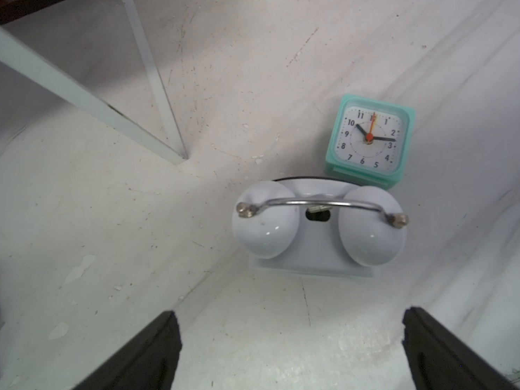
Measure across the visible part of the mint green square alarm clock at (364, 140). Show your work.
Actual size ~ 6.0 cm
Edge pixels: (332, 133), (407, 151)
Size in the image = sqrt((407 - 332)**2 + (151 - 133)**2) = 77 px
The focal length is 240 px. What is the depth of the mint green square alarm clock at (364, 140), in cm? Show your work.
Distance = focal length * actual size / size in the image = 240 * 6.0 / 77 = 18.7 cm
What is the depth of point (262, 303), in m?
0.195
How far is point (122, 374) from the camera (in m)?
0.067
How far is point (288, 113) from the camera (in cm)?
23.0
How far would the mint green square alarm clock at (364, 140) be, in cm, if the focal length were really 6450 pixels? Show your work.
Distance = focal length * actual size / size in the image = 6450 * 6.0 / 77 = 502.6 cm
